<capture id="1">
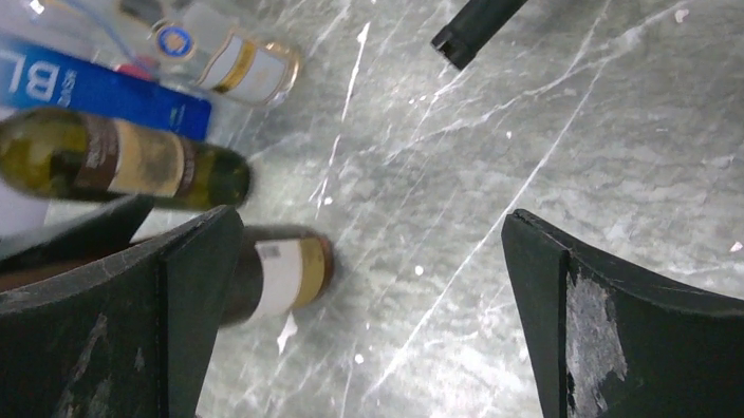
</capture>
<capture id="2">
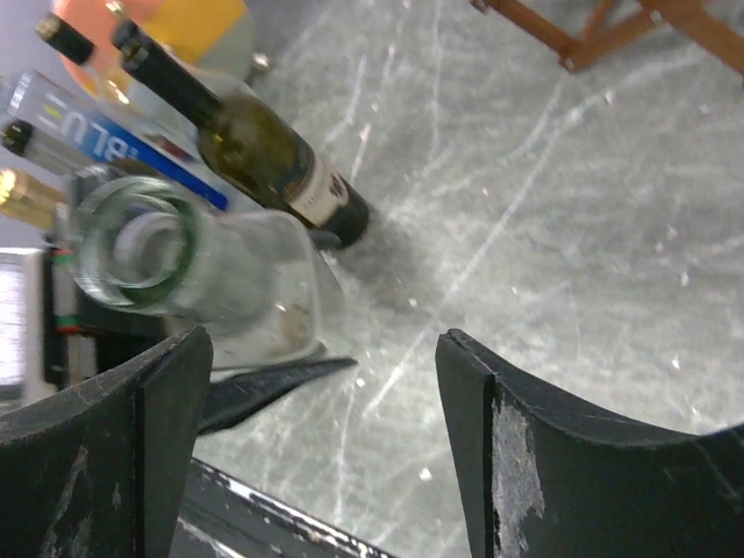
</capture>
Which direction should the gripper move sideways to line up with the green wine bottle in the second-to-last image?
Left
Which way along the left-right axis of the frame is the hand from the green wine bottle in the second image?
Right
